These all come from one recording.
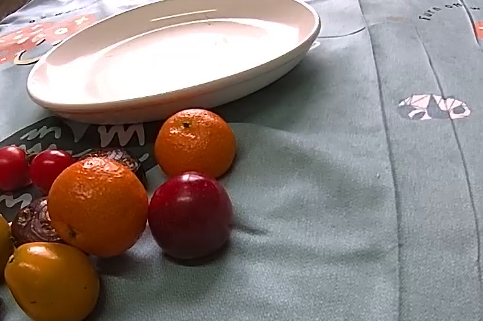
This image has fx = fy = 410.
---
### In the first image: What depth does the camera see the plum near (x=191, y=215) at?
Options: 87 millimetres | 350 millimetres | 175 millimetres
175 millimetres

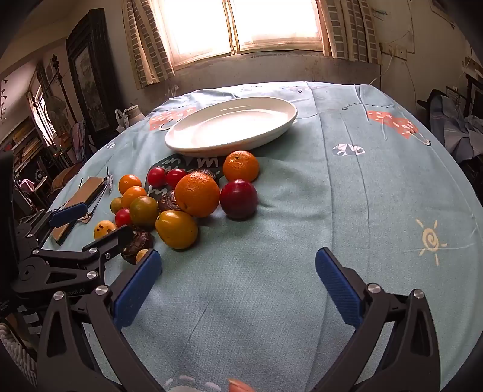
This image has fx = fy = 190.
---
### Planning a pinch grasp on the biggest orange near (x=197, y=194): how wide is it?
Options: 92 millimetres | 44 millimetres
44 millimetres

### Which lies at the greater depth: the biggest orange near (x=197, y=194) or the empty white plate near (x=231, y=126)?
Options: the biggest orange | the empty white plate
the empty white plate

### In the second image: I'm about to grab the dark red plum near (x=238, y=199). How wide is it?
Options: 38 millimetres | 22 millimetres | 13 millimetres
38 millimetres

